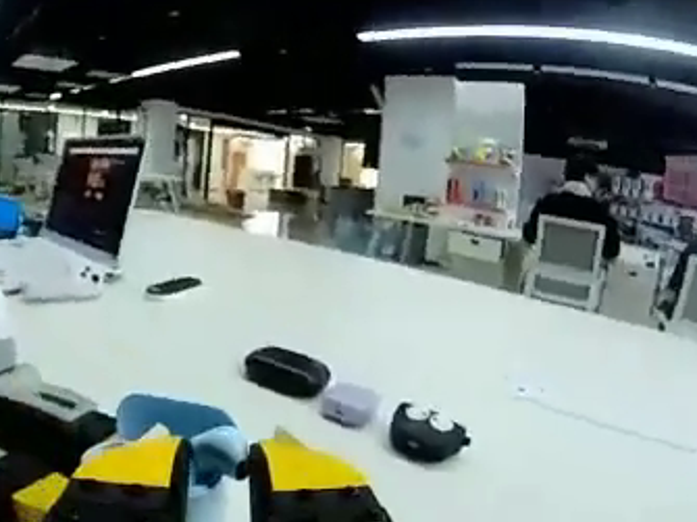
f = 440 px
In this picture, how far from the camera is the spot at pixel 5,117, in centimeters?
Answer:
About 415.2 cm.
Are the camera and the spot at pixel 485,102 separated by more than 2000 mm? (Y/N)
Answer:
Y.
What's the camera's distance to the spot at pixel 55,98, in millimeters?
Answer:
About 4462 mm.
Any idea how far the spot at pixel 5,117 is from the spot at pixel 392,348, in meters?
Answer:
About 5.976 m.
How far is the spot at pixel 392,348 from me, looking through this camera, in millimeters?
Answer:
About 597 mm.
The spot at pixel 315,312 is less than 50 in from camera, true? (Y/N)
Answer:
Y.
